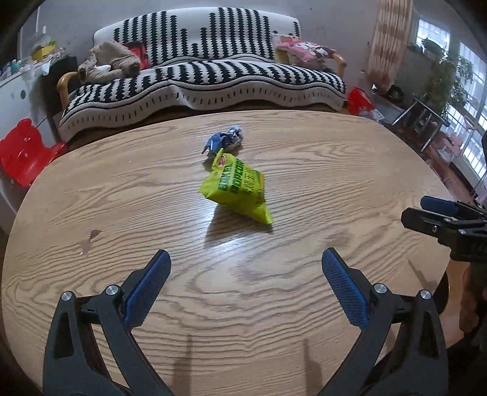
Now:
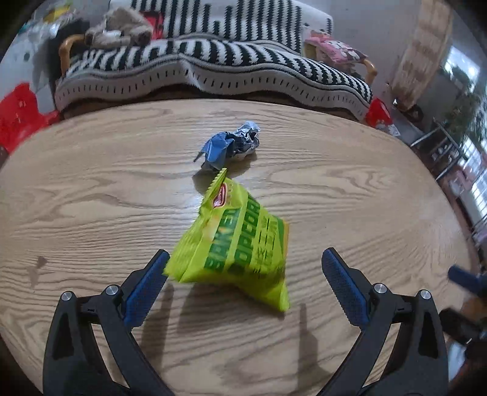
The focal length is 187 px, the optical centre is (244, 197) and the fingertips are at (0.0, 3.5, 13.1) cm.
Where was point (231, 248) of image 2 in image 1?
[230, 179]
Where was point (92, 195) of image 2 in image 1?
[132, 184]
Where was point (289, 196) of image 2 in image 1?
[267, 166]
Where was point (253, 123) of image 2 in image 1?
[237, 126]
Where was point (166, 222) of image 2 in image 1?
[190, 189]
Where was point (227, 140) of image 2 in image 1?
[221, 137]
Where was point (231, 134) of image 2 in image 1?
[223, 133]
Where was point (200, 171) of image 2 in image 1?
[207, 159]
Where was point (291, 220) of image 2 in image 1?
[270, 179]
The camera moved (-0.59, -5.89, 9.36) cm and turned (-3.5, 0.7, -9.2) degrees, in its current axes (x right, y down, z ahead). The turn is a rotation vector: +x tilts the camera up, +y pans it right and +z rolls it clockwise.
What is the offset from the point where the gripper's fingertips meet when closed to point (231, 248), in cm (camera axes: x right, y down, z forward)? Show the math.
Same point in image 1: (230, 179)
Lens distortion: small
Without the rotation = (230, 179) rotated by (3.5, -0.7, 9.2) degrees = (232, 165)
Disparity in y = 165 - 248 = -83 px
Pixels from centre = 165 - 197 = -32 px
Depth = (focal length * move down - pixels from centre * move ahead) / disparity = (187 * (-5.89) - (-32) * 9.36) / (-83) = (-1101.43 - (-299.52)) / (-83) = -801.91 / (-83) = 9.7 cm
Right of the camera = (x - centre x) * depth / focal length = (231 - 244) * 9.7 / 187 = -0.7 cm
Down from the camera = (y - centre y) * depth / focal length = (248 - 197) * 9.7 / 187 = 2.6 cm
From the fingertips = (right, down, depth) - fingertips = (-0.7, 2.6, 9.7) - (0.0, 3.5, 13.1) = (-0.7, -0.9, -3.4) cm
Between the fingers? maybe
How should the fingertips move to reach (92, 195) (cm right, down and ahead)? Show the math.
Same point in image 1: (132, 184)
Lens distortion: too large to triangulate
Depth by eye ≈ 14.7 cm
Right of the camera ≈ -15.8 cm
Down from the camera ≈ -0.2 cm
From the fingertips = (right, down, depth) - fingertips = (-15.8, -0.2, 14.7) - (0.0, 3.5, 13.1) = (-15.8, -3.7, 1.6) cm
Between the fingers? no
